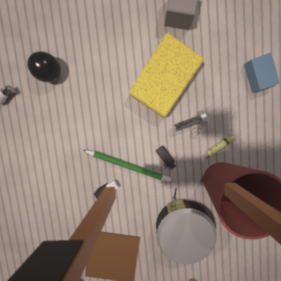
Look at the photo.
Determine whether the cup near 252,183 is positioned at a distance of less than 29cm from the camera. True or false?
true
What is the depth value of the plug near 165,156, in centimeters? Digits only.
25.1
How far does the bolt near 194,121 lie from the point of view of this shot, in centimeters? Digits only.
23.5
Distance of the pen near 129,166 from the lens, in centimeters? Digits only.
25.4
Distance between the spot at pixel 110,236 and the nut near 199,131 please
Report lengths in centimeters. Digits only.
21.6
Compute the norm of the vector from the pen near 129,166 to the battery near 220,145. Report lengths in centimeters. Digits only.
13.7
